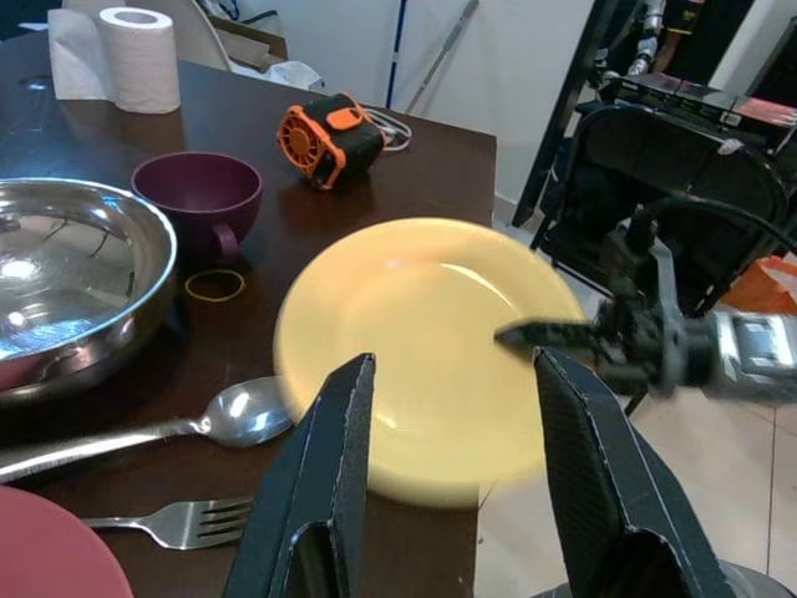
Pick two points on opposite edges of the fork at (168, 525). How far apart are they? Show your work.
Real size ~ 2.2 cm
Edge pixels: (167, 506), (170, 548)
Size in the image = sqrt((170 - 167)**2 + (548 - 506)**2) = 42 px
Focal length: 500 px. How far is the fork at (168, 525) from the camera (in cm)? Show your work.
Distance from the camera = focal length * real size / size in the image = 500 * 2.2 / 42 = 26.2 cm
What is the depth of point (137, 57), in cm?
56.4
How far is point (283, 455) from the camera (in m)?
0.077
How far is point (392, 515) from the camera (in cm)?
27.9
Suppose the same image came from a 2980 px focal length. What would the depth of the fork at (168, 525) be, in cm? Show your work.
Distance from the camera = focal length * real size / size in the image = 2980 * 2.2 / 42 = 156.1 cm
